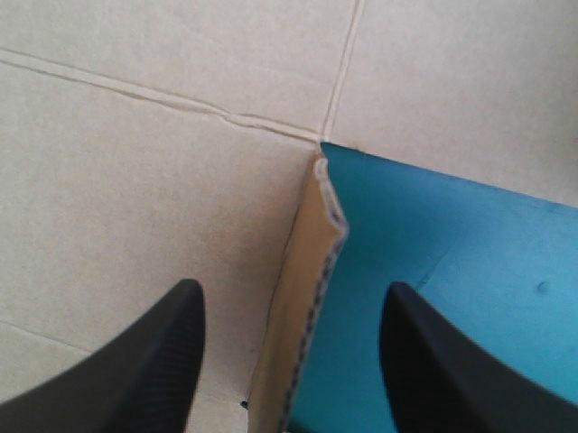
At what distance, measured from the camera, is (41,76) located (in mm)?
154

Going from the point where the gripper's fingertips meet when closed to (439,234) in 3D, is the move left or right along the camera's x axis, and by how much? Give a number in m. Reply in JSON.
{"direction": "right", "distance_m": 0.048}

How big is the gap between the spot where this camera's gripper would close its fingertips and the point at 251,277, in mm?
39

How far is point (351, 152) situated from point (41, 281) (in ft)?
0.412

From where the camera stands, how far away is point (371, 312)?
0.507ft

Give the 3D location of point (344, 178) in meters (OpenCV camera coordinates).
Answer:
(0.019, -0.006, 0.146)

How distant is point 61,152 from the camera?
0.520 feet

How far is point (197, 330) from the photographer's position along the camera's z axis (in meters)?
0.111

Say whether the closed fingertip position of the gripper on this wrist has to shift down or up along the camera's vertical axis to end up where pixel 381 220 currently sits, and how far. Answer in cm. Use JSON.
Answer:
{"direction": "up", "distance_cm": 2.4}

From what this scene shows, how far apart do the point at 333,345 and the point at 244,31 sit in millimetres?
111

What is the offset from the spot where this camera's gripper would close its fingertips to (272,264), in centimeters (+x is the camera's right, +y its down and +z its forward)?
(-0.7, -0.8, 3.3)

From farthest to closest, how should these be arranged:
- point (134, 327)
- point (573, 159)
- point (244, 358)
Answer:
point (244, 358) → point (573, 159) → point (134, 327)

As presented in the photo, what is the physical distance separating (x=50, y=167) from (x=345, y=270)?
4.35 inches

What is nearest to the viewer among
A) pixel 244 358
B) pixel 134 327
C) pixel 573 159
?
pixel 134 327

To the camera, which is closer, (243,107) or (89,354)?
(243,107)

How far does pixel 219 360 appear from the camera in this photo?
167 mm

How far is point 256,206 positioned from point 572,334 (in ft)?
0.366

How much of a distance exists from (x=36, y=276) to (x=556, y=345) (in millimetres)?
186

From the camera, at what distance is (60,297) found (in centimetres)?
17.1

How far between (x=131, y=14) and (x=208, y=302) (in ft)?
0.332

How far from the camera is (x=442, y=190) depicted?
143mm

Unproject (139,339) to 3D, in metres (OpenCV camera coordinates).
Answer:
(-0.029, 0.028, 0.087)

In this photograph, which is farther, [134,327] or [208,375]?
[208,375]

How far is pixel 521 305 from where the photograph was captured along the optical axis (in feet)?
0.481

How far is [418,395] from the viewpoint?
0.303 feet

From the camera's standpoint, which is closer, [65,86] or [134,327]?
[134,327]

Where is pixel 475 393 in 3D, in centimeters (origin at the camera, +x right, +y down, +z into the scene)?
(2.9, 3.1, 7.1)
